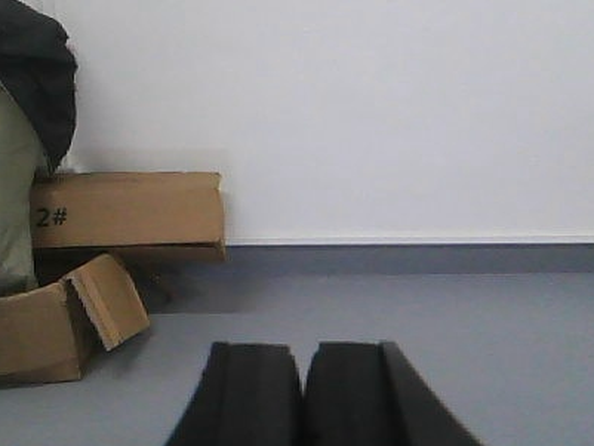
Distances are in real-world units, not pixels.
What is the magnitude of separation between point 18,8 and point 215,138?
23.90 inches

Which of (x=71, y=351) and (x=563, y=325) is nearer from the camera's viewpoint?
(x=71, y=351)

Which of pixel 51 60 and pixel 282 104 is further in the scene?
pixel 282 104

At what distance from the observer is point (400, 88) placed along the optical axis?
2.040 m

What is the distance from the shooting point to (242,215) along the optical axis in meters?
2.173

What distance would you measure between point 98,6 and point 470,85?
3.397 feet

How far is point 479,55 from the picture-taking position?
201.0 cm

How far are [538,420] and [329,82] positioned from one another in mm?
1021

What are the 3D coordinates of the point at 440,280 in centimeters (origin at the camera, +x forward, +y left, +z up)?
(220.6, -43.2, -17.4)

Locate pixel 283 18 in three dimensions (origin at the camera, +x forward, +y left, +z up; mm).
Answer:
(1967, 36, 553)

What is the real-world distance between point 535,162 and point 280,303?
0.843m

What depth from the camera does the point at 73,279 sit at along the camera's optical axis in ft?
5.486

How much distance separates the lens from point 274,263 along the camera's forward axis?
222.0 cm

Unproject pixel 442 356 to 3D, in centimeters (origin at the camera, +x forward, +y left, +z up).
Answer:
(182.1, -35.9, -33.0)

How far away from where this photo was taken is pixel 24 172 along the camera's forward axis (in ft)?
5.681

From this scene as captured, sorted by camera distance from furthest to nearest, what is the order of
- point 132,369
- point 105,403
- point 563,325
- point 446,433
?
1. point 563,325
2. point 132,369
3. point 105,403
4. point 446,433

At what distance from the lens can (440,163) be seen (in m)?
2.123

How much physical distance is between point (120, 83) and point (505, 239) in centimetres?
121.1

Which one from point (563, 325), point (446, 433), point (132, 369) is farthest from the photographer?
point (563, 325)

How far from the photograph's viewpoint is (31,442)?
1524mm

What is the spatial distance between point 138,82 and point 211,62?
8.24 inches

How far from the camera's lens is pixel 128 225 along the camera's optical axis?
185.4 centimetres

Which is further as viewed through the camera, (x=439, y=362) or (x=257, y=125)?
(x=257, y=125)
